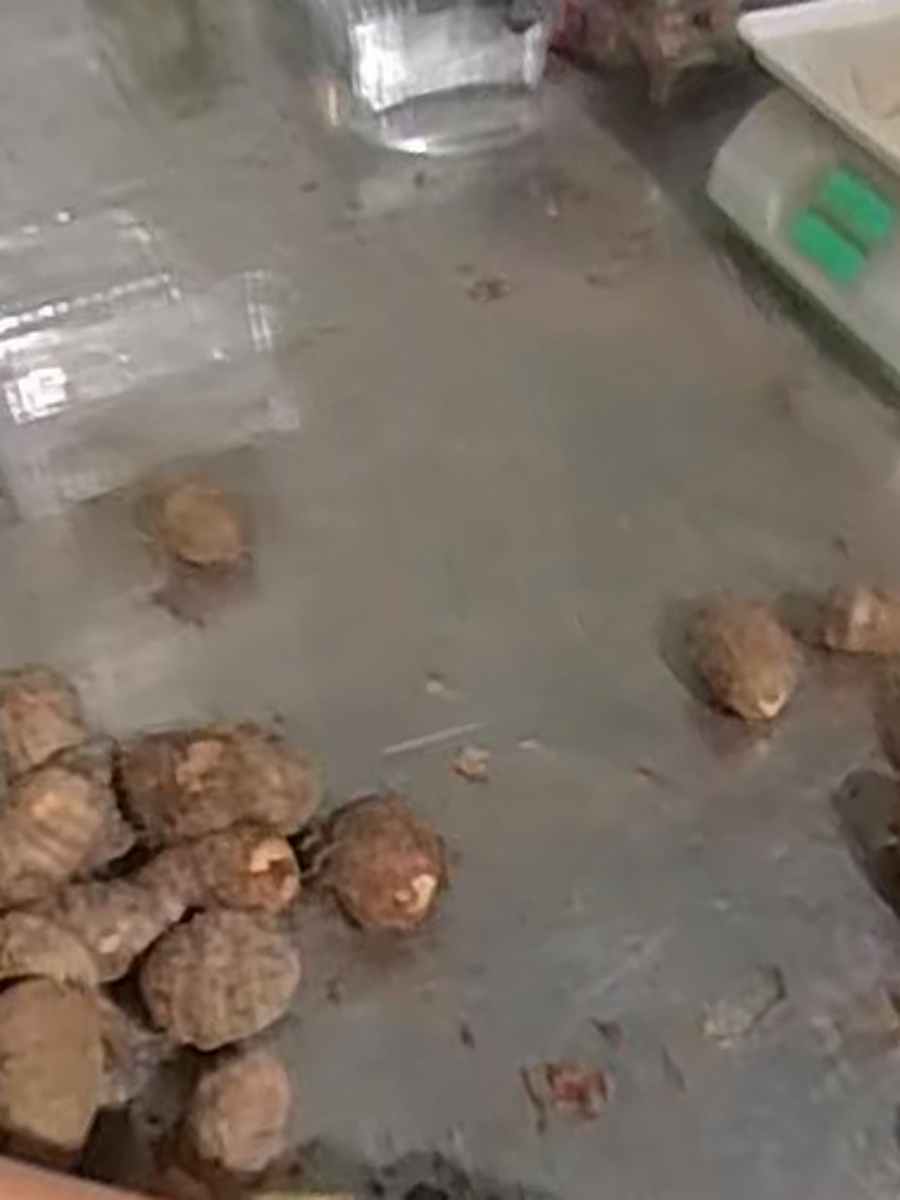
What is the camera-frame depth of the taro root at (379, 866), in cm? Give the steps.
Edges: (379, 795), (379, 936)
Physical size across the view: about 5.9 cm
Size in pixels = 936 - 795 = 141 px
Focal length: about 1510 px
Depth = focal length * physical size / size in pixels = 1510 * 5.9 / 141 = 63.2 cm
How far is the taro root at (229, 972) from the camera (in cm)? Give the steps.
Edges: (137, 978), (301, 978)
Physical size across the view: about 6.4 cm
Size in pixels = 301 - 137 = 164 px
Depth = focal length * physical size / size in pixels = 1510 * 6.4 / 164 = 58.9 cm
